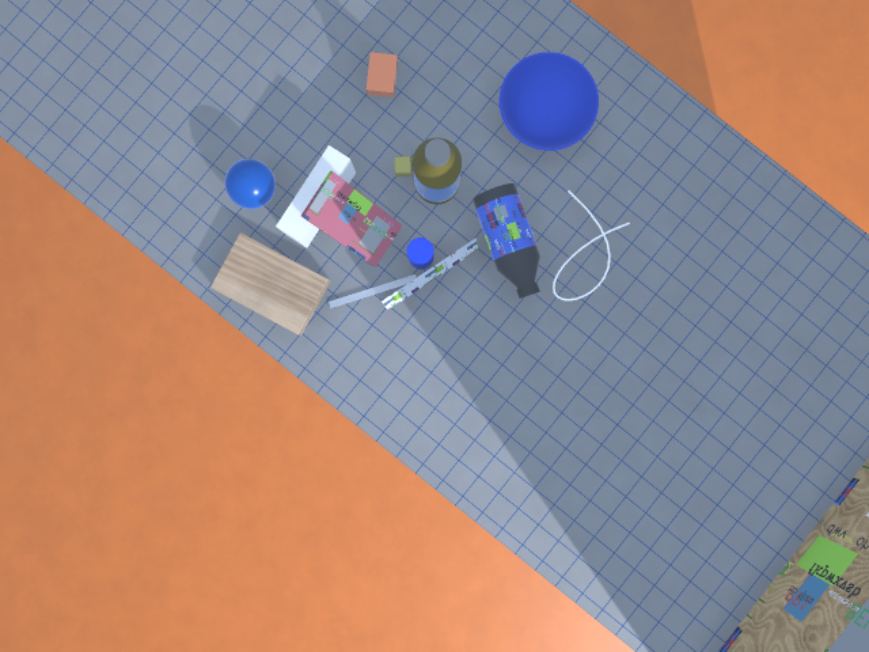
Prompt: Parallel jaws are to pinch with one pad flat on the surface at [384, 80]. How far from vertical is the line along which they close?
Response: about 0 degrees

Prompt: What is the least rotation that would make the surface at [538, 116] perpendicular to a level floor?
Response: about 90 degrees

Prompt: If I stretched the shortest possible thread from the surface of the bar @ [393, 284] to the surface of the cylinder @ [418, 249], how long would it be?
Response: about 0.3 inches

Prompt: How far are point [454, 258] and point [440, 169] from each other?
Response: about 5.7 inches

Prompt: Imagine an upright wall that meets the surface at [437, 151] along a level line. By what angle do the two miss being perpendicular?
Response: about 0 degrees

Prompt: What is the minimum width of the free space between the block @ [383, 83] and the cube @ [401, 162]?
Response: about 3.5 inches

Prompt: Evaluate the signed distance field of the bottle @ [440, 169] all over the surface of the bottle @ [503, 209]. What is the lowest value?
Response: about 1.0 inches

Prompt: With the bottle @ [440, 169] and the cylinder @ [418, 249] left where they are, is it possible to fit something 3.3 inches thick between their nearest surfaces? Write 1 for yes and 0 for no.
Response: 0

